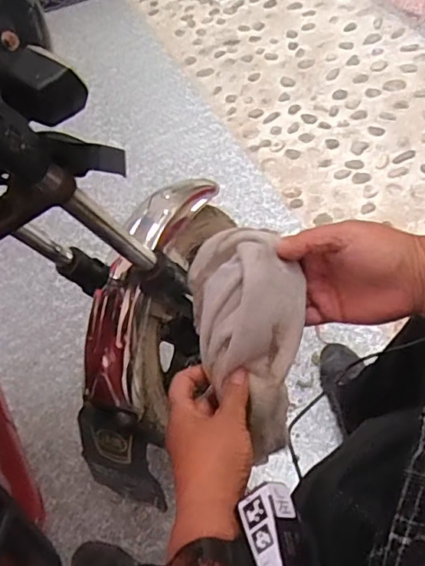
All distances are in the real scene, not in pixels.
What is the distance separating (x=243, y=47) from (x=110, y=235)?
1.485 metres

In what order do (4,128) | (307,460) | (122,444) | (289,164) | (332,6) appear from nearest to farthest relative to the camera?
1. (4,128)
2. (122,444)
3. (307,460)
4. (289,164)
5. (332,6)

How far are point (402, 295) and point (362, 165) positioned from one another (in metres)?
1.116

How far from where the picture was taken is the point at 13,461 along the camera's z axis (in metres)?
0.819

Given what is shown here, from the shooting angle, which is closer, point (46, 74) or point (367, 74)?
point (46, 74)

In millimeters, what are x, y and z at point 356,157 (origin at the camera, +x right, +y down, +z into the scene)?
(397, -346, 1474)

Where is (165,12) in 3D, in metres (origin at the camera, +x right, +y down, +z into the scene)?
(-0.192, -1.111, 2.161)

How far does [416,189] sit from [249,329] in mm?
1100

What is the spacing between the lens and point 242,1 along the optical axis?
2.072 m

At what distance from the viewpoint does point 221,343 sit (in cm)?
43.8

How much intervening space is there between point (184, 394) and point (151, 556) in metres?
0.653

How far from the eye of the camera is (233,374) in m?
0.450

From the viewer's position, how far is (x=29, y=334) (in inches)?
50.45

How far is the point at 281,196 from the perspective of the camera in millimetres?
1479

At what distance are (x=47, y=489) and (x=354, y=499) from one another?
0.851 metres

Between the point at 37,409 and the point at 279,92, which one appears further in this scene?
the point at 279,92

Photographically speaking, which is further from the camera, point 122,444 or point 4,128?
point 122,444

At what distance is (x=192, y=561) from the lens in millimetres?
319

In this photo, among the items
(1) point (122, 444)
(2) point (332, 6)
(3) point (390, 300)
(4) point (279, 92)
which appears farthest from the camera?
(2) point (332, 6)

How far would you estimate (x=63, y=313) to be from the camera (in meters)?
1.306

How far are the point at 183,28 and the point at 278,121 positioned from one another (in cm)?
73.9

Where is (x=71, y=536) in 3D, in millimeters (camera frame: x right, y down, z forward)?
(-262, 471, 992)

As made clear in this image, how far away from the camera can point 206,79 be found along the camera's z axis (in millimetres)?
1831
